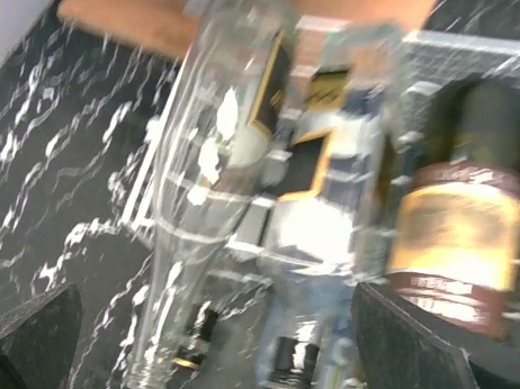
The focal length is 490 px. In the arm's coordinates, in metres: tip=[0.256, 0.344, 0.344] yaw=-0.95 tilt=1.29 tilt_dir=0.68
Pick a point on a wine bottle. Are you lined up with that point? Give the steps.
Wine bottle: pixel (458, 229)
Spot straight below the gripper: (273, 366)
Offset right in the picture: about 0.117 m
Offset up in the picture: about 0.070 m
Picture right, in the arm's axes = (cos(yaw), sin(yaw)) = (cos(-0.95), sin(-0.95)) = (0.582, -0.813)
Picture up, in the arm's axes = (-sin(yaw), cos(yaw)) = (0.813, 0.582)
Move = offset right * picture right + offset up * picture up = 0.117 * (0.582, -0.813) + 0.070 * (0.813, 0.582) = (0.125, -0.054) m
New position = tip + move = (0.256, 0.344) + (0.125, -0.054) = (0.381, 0.290) m
Length of the move = sqrt(0.125^2 + (-0.054)^2) = 0.136 m
Lined up (within 0.02 m)? 0.136 >= 0.02, so no
